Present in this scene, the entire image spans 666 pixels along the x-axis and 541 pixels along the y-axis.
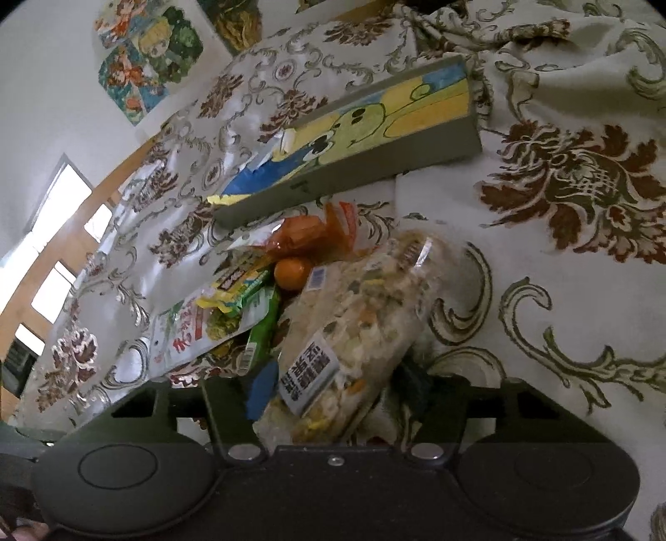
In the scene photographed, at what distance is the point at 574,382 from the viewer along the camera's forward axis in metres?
0.102

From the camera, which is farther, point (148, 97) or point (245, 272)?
point (148, 97)

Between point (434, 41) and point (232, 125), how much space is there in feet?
1.508

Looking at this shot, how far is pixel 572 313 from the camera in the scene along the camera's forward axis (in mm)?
116

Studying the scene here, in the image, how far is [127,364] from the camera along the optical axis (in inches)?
10.10

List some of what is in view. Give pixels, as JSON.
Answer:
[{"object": "bright window", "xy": [58, 217]}]

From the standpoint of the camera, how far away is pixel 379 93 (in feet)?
1.373

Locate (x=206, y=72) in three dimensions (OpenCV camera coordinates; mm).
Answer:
(-511, -842, 927)

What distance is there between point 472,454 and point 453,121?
23.4cm

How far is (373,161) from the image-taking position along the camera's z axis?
0.860 feet

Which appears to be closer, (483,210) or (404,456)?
(404,456)

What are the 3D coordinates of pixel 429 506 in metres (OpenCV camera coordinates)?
(0.016, 0.037, 0.041)

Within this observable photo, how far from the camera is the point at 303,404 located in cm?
12.1

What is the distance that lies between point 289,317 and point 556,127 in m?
0.289

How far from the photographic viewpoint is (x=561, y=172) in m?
0.169

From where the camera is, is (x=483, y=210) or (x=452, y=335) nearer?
(x=452, y=335)

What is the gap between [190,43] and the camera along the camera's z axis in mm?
826

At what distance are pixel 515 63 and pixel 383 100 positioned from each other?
220 millimetres
